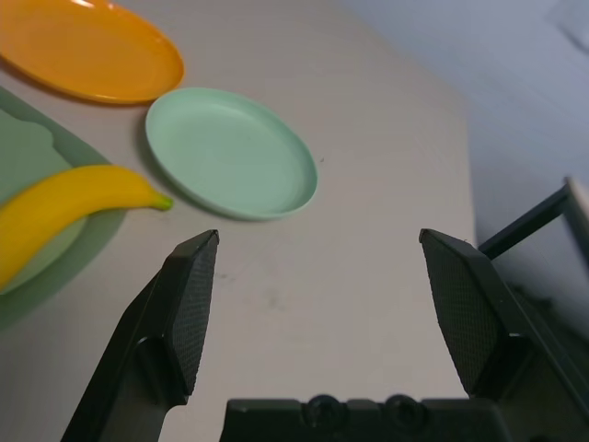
Prompt: is pixel 91,326 more distant from the lens than pixel 539,374
(Y/N)
Response: Y

Prompt: how far pixel 110,52 from pixel 324,283
Response: 352 mm

Prompt: Roughly how far is pixel 91,326 from pixel 299,364 in the actual scene?
Response: 155 mm

Prompt: please estimate depth for pixel 110,52
Response: 411 mm

